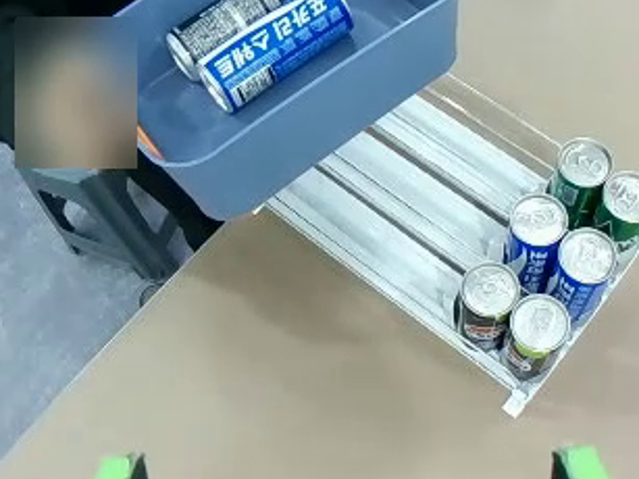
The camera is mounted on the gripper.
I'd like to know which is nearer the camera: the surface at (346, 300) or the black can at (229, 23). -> The black can at (229, 23) is the nearer one.
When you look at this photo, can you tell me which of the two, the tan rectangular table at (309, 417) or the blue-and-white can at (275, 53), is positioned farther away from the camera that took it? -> The tan rectangular table lies farther out.
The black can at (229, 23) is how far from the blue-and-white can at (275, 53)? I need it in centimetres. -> Around 5.3 cm.
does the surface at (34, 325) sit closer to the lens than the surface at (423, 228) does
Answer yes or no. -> no
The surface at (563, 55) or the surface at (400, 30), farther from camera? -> The surface at (563, 55) lies farther out.
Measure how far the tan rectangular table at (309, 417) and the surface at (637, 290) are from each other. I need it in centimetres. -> My estimate is 36.7 cm.
